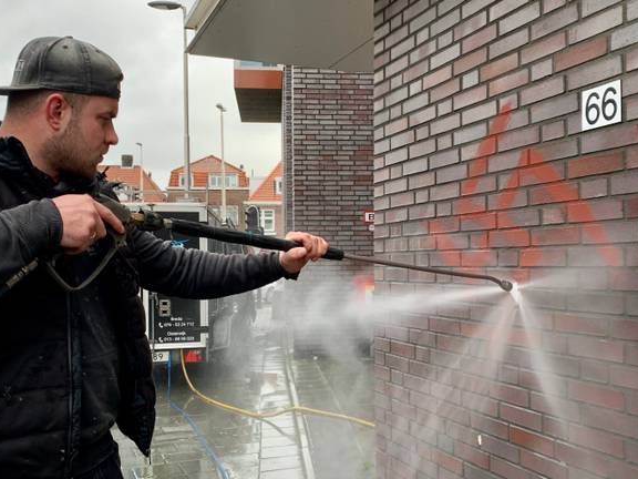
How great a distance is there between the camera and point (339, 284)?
10.2 meters

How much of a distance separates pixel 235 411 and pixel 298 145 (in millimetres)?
4406

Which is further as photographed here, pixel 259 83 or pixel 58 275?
pixel 259 83

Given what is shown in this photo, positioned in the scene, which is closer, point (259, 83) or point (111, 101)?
point (111, 101)

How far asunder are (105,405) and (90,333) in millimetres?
261

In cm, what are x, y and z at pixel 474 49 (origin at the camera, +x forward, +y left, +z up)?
(294, -72, 88)

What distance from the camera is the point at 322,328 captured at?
10.6 m

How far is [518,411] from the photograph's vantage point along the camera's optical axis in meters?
2.65

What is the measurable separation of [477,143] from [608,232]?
0.86 meters

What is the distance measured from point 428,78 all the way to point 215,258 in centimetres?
148

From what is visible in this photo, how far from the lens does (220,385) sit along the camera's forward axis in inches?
380

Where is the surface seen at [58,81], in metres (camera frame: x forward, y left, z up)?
(1.97, 0.83, 0.50)

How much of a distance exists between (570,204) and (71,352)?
1838mm

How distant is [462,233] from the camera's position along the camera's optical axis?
305 centimetres

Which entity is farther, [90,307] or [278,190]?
[278,190]

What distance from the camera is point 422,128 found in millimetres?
3360

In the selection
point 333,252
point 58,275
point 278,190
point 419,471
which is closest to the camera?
point 58,275

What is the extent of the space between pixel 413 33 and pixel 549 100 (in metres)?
1.20

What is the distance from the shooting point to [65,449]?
1.95 metres

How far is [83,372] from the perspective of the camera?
204 cm

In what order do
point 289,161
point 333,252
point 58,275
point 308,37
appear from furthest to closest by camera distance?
point 289,161 > point 308,37 > point 333,252 > point 58,275

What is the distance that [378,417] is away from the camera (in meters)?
3.84

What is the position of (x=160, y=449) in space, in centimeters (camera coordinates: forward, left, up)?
(637, 163, -215)
